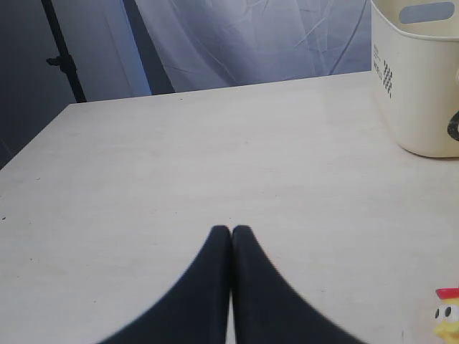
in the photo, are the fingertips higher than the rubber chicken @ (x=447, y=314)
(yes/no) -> Yes
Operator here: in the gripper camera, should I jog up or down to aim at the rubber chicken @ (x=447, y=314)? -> Down
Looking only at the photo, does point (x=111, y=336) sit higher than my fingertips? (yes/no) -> No
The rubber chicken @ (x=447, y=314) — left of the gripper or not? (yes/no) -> No
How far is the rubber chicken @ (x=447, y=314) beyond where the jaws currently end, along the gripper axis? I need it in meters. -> 0.103 m
